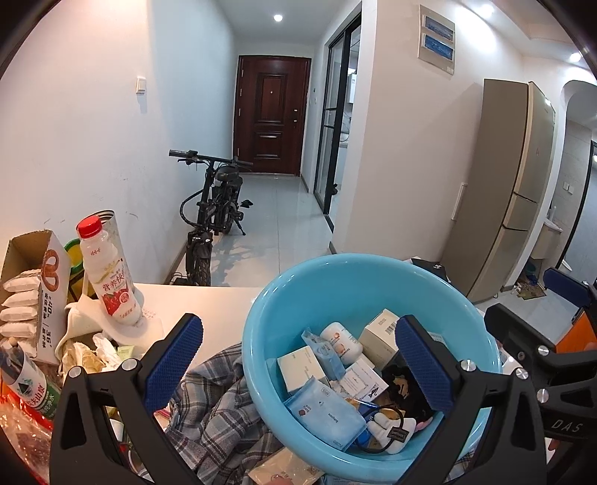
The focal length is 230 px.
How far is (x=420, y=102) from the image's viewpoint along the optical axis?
3.581 feet

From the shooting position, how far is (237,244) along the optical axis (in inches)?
75.19

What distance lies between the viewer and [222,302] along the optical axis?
1.287ft

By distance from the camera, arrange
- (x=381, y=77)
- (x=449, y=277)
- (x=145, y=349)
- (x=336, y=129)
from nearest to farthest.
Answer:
(x=145, y=349) → (x=381, y=77) → (x=449, y=277) → (x=336, y=129)

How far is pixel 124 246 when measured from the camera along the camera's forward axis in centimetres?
87.3

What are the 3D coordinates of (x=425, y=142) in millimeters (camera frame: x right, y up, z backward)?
(862, 716, -1245)

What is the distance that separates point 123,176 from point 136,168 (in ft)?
0.40

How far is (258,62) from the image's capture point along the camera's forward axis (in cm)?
275.2

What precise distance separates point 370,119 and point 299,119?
103.39 inches

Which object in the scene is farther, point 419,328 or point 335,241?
point 335,241

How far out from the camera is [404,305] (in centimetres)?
32.2

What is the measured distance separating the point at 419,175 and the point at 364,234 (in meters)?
0.59

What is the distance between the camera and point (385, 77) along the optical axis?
39.88 inches

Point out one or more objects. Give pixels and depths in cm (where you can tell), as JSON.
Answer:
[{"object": "green-labelled water bottle", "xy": [27, 384]}, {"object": "plaid cloth", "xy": [220, 402], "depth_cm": 20.4}, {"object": "table", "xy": [209, 298], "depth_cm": 39.4}, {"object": "milk drink bottle", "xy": [111, 276], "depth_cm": 25.4}]

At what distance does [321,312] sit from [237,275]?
1330 millimetres

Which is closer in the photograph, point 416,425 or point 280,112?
point 416,425

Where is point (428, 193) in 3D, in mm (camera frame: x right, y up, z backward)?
(963, 410, -1449)

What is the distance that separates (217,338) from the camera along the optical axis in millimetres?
323
